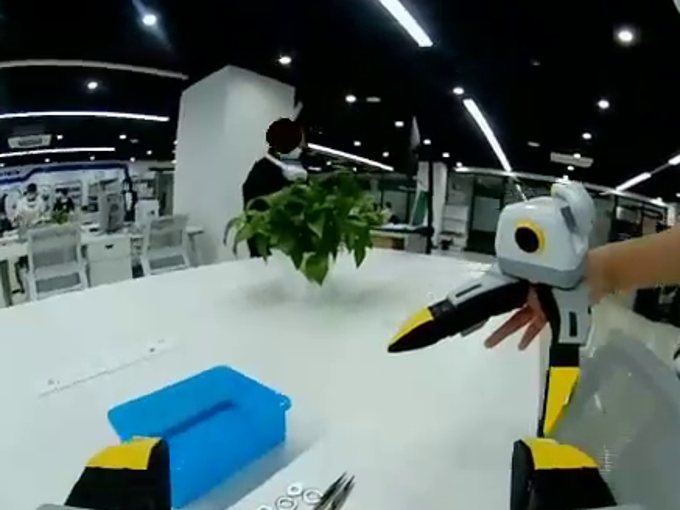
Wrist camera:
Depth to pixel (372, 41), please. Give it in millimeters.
Roughly 2916 mm
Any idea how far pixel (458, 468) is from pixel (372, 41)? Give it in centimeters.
Roughly 363.4 cm
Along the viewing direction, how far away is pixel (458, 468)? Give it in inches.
Roughly 10.7 in
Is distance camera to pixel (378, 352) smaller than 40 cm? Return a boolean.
False
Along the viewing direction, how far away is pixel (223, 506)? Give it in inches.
Roughly 8.3 in
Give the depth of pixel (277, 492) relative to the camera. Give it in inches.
Roughly 9.3 in
